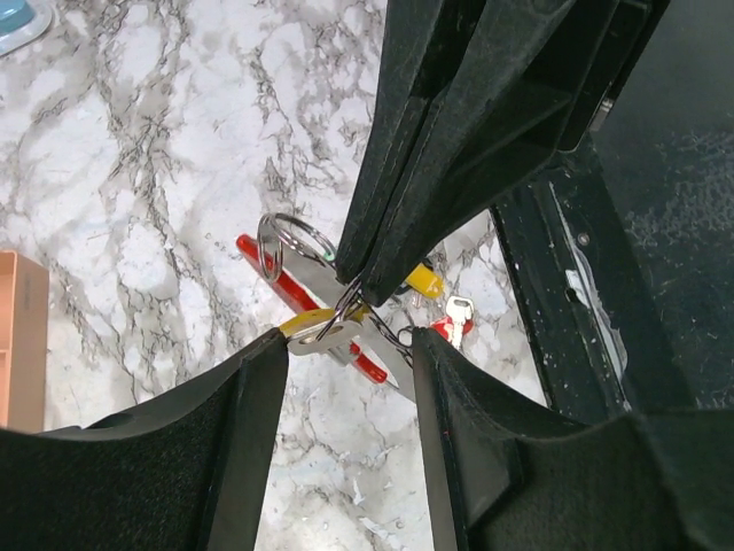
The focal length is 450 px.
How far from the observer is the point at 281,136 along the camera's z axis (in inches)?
18.04

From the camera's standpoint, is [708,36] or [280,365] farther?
[708,36]

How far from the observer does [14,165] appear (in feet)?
1.41

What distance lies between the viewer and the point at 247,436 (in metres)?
0.10

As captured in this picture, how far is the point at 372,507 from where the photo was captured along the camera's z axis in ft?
1.16

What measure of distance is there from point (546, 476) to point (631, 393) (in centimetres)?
41.4

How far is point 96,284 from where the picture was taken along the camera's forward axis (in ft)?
1.30

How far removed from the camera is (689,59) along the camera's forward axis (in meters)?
0.53

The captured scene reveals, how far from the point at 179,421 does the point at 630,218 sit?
0.49 m

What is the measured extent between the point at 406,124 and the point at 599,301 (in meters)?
0.38

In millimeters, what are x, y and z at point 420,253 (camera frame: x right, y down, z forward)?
(14, -8, 125)

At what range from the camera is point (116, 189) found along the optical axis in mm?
427

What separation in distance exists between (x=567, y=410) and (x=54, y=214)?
49.9 cm

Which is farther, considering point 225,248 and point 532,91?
point 225,248

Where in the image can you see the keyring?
[270, 271]

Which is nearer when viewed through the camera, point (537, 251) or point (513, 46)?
point (513, 46)

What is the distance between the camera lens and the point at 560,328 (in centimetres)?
41.3

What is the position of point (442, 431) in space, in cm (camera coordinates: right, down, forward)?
(1.5, 3.2, 9.6)
